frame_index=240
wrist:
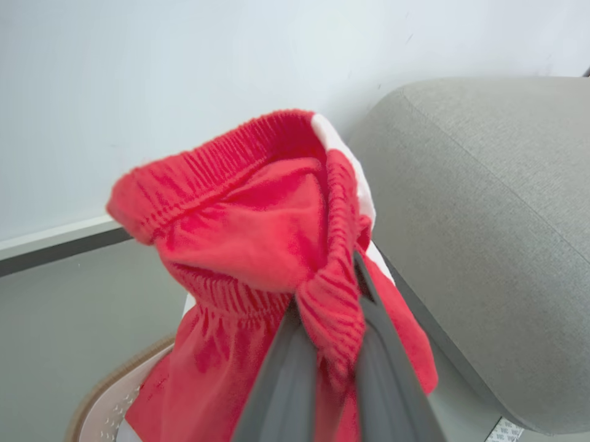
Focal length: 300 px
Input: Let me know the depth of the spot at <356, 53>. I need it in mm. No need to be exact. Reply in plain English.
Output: The depth of the spot at <356, 53> is 531 mm.
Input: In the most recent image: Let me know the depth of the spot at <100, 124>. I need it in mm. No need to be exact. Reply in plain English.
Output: The camera sees the spot at <100, 124> at a depth of 413 mm.
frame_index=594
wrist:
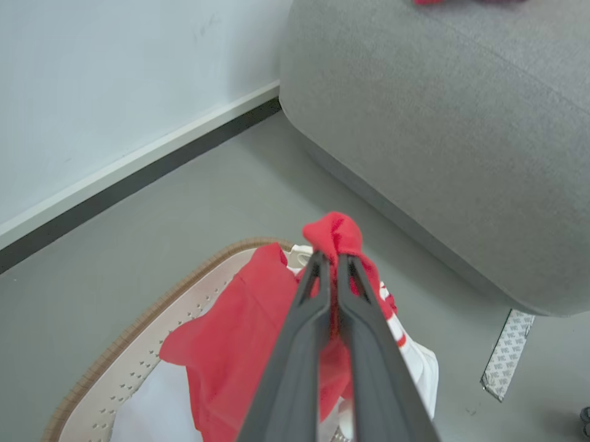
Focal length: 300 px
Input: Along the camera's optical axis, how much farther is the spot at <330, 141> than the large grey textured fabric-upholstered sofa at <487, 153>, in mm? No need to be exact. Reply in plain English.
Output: From the camera, the spot at <330, 141> is more distant than the large grey textured fabric-upholstered sofa at <487, 153> by 159 mm.
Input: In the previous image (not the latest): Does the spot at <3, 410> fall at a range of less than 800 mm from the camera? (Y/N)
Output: Y
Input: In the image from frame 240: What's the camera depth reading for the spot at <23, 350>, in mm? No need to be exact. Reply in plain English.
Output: The distance between the lens and the spot at <23, 350> is 430 mm.
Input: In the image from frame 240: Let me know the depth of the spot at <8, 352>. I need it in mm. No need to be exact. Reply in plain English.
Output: The distance from the camera to the spot at <8, 352> is 425 mm.
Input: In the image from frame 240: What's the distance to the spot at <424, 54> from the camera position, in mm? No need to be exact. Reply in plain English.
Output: The photo places the spot at <424, 54> at a depth of 616 mm.
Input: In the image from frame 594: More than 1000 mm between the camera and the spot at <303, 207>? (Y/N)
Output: N
